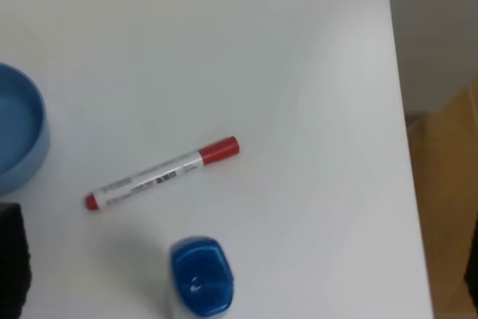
right of the claw: the blue bowl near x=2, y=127?
(A) No
(B) Yes
Answer:
A
how far forward must the claw go to be level with the blue bowl
(A) 33.4 cm
(B) 9.9 cm
(C) 18.2 cm
(D) 61.3 cm
Answer:
A
